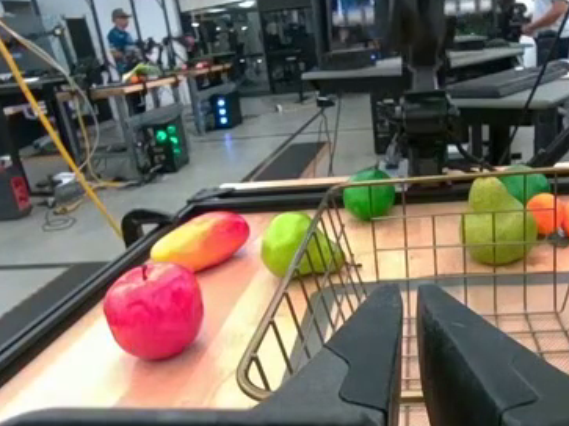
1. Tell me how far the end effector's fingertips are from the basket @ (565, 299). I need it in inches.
15.3 inches
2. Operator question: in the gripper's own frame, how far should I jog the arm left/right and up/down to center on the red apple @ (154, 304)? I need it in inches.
left: 6.8 inches, then down: 5.5 inches
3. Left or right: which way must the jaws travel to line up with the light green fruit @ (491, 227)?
right
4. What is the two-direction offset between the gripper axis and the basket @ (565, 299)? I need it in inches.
right: 6.7 inches, then down: 6.4 inches
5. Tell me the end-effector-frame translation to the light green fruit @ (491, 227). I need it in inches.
right: 4.7 inches, then down: 4.8 inches, then forward: 15.1 inches
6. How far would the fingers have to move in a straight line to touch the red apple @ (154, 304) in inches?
13.3 inches
